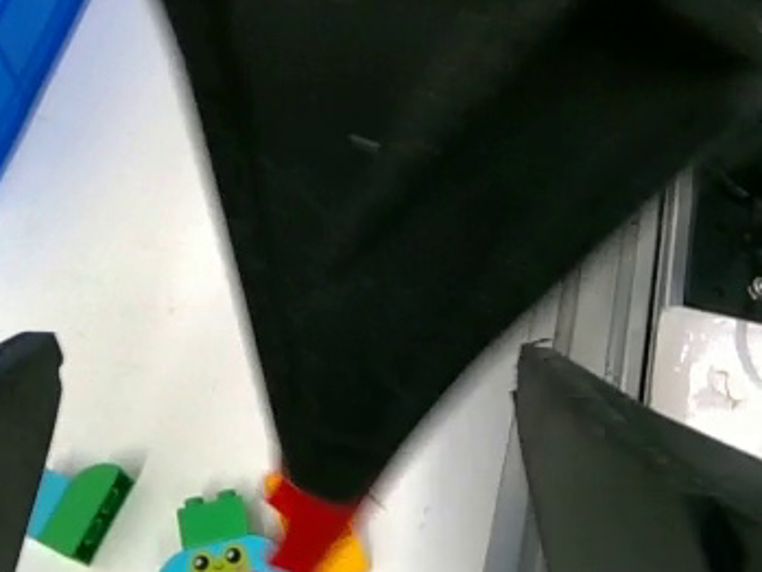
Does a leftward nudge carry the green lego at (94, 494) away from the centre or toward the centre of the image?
away from the centre

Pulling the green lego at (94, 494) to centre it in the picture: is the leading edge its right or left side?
right

